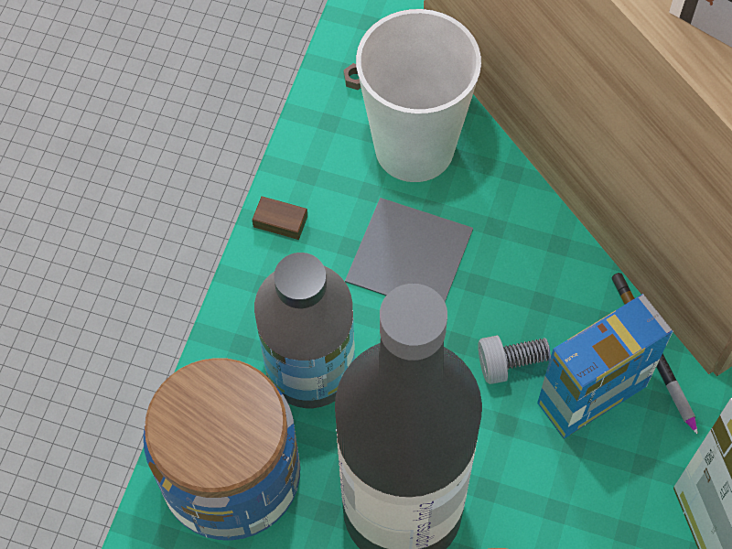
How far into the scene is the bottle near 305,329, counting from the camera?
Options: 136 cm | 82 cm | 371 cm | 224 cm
82 cm
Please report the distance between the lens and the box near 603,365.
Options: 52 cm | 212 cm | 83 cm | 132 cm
83 cm
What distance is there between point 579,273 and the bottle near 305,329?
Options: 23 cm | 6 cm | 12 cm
23 cm
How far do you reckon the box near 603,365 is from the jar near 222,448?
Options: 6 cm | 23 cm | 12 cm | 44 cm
23 cm
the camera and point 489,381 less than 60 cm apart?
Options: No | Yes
No
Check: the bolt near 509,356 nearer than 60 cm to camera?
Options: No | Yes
No
